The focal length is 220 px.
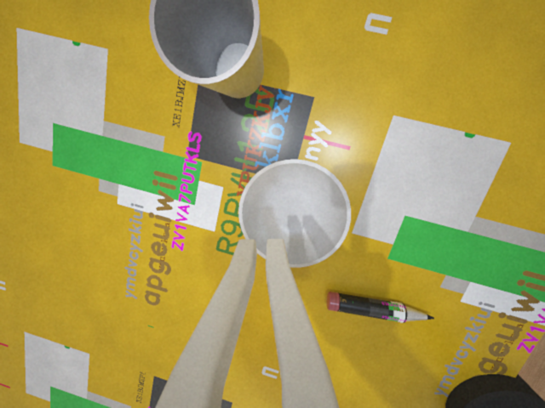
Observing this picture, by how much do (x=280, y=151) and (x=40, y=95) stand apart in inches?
10.04

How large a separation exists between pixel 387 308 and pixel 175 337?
0.799 feet

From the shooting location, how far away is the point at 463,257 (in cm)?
20.9

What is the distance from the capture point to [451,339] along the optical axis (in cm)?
22.7

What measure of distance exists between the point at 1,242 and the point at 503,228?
550 millimetres

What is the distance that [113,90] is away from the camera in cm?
21.8

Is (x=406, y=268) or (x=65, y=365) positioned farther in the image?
(x=65, y=365)

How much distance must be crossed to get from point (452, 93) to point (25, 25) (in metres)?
0.397

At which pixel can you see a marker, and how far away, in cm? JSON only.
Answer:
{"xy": [373, 308], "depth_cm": 21.3}

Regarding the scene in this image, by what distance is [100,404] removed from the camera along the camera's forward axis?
1.028ft

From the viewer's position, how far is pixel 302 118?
201mm

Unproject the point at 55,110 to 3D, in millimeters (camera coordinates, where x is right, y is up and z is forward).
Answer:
(-225, 97, 230)

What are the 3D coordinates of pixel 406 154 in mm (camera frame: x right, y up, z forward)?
(119, 44, 197)

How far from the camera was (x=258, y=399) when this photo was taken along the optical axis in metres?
0.275

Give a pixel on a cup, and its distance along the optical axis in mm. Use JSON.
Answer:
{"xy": [210, 42], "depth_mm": 179}

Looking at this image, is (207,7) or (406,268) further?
(406,268)

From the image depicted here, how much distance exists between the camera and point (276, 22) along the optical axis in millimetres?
188

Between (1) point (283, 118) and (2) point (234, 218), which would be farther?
(2) point (234, 218)

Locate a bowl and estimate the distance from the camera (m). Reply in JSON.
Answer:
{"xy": [295, 211], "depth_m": 0.216}

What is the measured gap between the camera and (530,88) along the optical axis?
0.176 m
